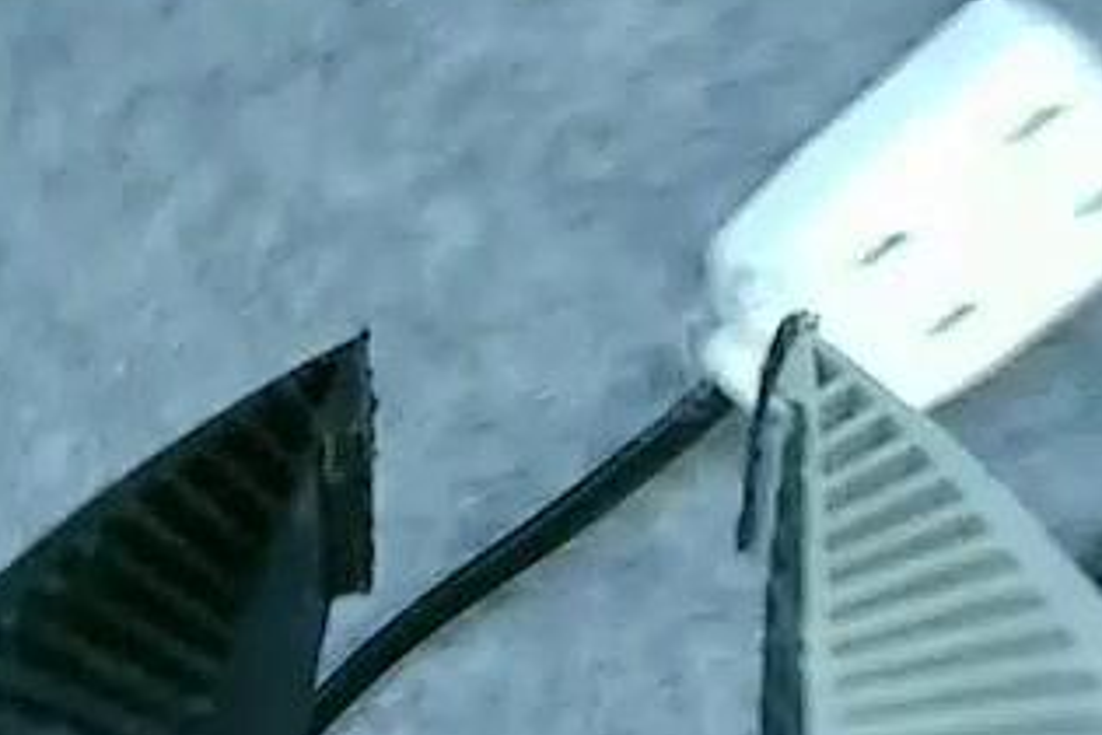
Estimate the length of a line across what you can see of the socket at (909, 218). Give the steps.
Actual size ≈ 3.4 cm
Edge pixels: (827, 123), (1021, 348)
Size in pixels = √((1021 - 827)² + (348 - 123)²) = 297 px
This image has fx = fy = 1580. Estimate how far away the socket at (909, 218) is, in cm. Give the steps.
Distance from the camera = focal length · actual size / size in pixels = 1580 · 3.4 / 297 = 18.1 cm
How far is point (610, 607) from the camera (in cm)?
21.4
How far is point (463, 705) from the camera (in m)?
0.22
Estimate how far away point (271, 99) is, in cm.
19.7
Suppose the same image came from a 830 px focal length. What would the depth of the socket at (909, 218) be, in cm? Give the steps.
Distance from the camera = focal length · actual size / size in pixels = 830 · 3.4 / 297 = 9.5 cm
